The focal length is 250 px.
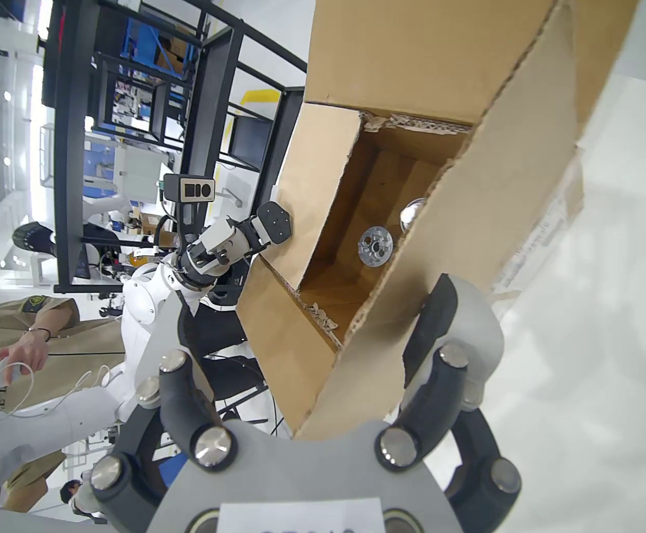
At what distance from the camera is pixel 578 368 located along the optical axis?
0.236 metres

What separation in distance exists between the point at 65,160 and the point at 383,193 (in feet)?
2.250

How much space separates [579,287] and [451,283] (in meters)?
0.253

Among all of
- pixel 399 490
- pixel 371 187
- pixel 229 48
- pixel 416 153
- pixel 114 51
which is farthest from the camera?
pixel 114 51

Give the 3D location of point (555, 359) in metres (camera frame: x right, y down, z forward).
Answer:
(0.239, 0.097, 0.250)

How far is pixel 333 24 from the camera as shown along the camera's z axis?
0.261 meters

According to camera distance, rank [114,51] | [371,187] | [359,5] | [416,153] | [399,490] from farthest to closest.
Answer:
[114,51], [371,187], [416,153], [359,5], [399,490]

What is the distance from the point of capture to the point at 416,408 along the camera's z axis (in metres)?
0.066

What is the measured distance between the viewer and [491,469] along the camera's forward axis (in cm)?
6.2

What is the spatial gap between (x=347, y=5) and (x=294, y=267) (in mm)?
303

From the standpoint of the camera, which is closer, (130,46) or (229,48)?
(229,48)

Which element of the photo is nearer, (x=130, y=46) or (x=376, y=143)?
(x=376, y=143)

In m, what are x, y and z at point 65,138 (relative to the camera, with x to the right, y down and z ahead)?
(-0.568, -0.282, 0.491)

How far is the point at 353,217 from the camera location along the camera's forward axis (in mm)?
457

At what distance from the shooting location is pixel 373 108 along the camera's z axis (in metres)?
0.239

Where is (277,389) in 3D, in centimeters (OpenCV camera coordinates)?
(-6.2, 16.4, 33.1)

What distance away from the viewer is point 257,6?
6.873ft

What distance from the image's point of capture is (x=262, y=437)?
2.44 inches

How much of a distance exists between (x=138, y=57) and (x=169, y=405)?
3867mm

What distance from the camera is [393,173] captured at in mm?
397

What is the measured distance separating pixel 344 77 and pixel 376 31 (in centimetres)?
5.3

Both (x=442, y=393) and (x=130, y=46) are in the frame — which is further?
(x=130, y=46)

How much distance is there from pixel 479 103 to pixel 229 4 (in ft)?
13.252
